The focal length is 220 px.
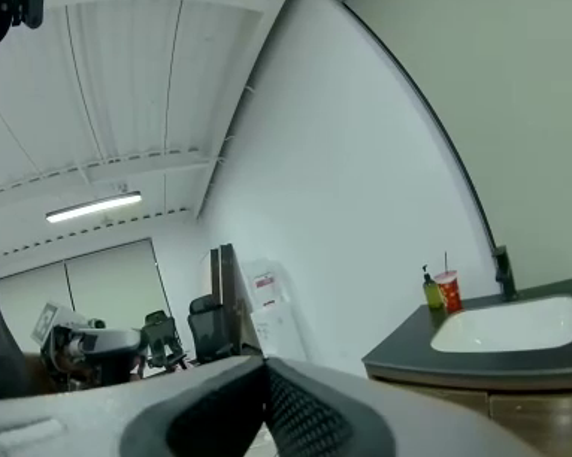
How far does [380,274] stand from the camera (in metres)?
1.204

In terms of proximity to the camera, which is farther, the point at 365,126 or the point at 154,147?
the point at 154,147

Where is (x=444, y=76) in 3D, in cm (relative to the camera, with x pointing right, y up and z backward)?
(74.3, 71.1, -84.5)

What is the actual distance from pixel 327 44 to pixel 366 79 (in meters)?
0.387

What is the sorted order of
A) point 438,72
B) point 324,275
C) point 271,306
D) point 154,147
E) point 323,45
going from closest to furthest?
1. point 438,72
2. point 323,45
3. point 324,275
4. point 271,306
5. point 154,147

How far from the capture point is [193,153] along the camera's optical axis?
2.674 metres

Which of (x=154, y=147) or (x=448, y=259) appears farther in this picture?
(x=154, y=147)

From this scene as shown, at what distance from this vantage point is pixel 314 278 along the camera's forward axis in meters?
1.697

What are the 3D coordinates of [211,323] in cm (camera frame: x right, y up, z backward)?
(-78.3, -100.3, -216.5)

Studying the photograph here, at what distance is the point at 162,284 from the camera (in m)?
3.769

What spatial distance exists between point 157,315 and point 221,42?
3.367 meters

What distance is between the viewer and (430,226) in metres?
0.927

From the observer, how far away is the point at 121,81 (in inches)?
54.18

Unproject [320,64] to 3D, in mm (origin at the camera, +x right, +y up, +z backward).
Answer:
(225, 1004, -1233)

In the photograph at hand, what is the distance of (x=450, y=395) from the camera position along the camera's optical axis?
431 millimetres

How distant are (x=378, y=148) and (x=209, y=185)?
9.573 ft

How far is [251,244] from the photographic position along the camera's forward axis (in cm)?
252.5

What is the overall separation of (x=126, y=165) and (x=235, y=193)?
1.354m

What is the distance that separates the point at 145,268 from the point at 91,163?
236.1 centimetres

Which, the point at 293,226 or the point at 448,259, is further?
the point at 293,226

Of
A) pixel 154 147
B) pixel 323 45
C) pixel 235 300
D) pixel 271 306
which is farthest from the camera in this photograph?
pixel 235 300

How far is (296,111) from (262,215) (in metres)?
1.031

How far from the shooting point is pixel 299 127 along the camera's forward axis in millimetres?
1523
